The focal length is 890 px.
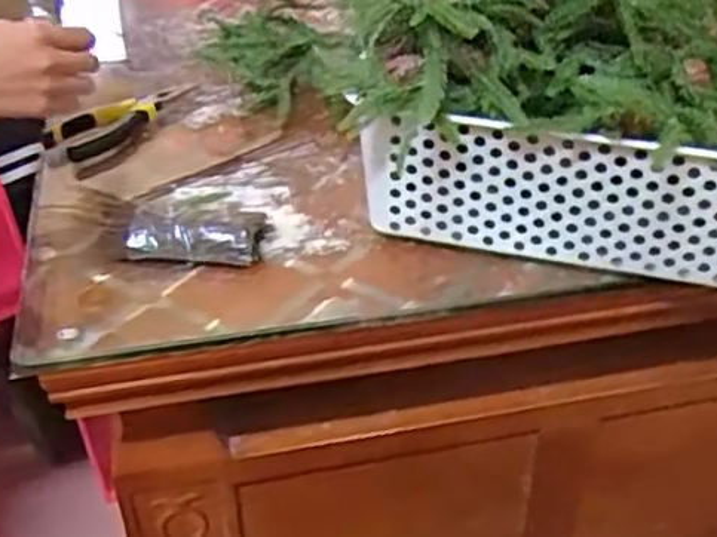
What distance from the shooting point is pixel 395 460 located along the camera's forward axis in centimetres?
73.2

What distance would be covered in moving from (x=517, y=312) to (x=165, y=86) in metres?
0.449

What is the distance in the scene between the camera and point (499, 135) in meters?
0.578

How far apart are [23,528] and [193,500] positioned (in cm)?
69.3

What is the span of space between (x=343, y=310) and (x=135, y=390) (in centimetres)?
14.9

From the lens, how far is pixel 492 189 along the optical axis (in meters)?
0.611

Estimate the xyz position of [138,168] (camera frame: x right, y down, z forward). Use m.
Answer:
(-0.188, -0.086, 0.773)

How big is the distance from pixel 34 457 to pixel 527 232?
908 mm

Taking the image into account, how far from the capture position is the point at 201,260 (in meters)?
0.642

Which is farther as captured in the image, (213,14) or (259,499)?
(213,14)

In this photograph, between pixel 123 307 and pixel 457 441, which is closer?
pixel 123 307

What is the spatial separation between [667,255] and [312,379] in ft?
0.852

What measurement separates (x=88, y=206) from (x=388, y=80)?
0.253m

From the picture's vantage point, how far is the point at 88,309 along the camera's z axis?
0.619 metres

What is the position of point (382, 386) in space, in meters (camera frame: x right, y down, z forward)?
(0.019, 0.093, 0.700)

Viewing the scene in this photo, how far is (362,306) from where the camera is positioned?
0.614m

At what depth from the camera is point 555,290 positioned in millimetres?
627

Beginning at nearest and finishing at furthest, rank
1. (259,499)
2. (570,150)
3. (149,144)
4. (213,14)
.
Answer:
(570,150), (259,499), (149,144), (213,14)

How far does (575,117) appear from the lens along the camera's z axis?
1.810 feet

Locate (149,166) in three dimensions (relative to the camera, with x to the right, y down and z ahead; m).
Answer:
(-0.180, -0.087, 0.774)

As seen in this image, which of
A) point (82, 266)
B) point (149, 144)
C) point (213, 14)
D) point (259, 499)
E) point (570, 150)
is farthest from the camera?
point (213, 14)

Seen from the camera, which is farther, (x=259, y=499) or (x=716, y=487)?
(x=716, y=487)

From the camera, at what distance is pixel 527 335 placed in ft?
2.151
